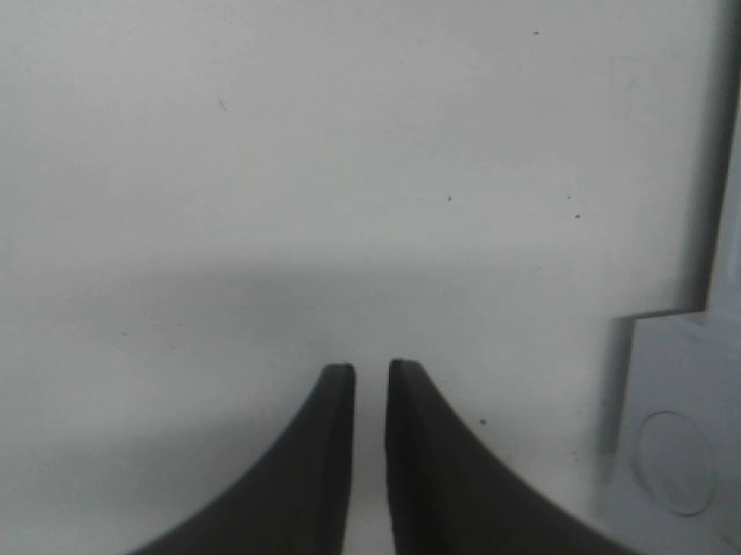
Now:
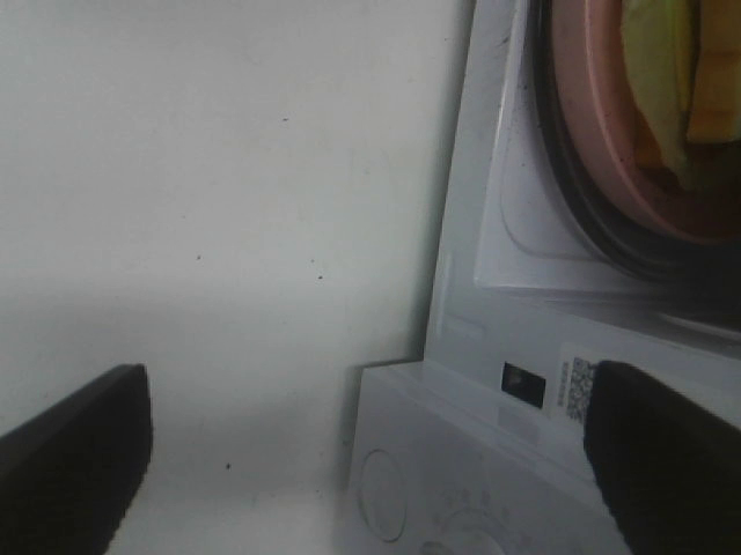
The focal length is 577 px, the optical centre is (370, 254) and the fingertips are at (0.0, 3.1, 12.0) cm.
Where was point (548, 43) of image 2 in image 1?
out of view
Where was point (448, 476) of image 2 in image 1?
out of view
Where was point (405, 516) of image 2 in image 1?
[713, 489]
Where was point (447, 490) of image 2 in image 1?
out of view
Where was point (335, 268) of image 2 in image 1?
[594, 205]
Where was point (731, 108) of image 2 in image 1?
out of view
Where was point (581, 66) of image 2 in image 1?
out of view
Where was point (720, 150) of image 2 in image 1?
out of view
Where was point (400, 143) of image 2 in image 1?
[669, 49]
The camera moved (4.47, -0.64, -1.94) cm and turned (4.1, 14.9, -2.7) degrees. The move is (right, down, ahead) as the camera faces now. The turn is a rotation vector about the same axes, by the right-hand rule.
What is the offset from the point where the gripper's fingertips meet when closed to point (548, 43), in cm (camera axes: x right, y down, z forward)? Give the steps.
Match in image 1: out of view, so can't triangulate
Depth by eye ≈ 26.1 cm
Right of the camera = (x − centre x) × depth / focal length = (548 − 370) × 26.1 / 577 = 8.1 cm
Down from the camera = (y − centre y) × depth / focal length = (43 − 254) × 26.1 / 577 = -9.5 cm
Offset = (right, down, depth) − fingertips = (8.1, -9.5, 26.1) − (0.0, 3.1, 12.0) = (8.1, -12.6, 14.1) cm
Would the fingertips close on that exact spot? no
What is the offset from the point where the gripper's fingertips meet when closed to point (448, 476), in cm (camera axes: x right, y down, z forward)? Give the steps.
Match in image 1: out of view, so can't triangulate
Depth by eye ≈ 21.6 cm
Right of the camera = (x − centre x) × depth / focal length = (448 − 370) × 21.6 / 577 = 2.9 cm
Down from the camera = (y − centre y) × depth / focal length = (476 − 254) × 21.6 / 577 = 8.3 cm
Offset = (right, down, depth) − fingertips = (2.9, 8.3, 21.6) − (0.0, 3.1, 12.0) = (2.9, 5.2, 9.6) cm
Would the fingertips close on that exact spot? no
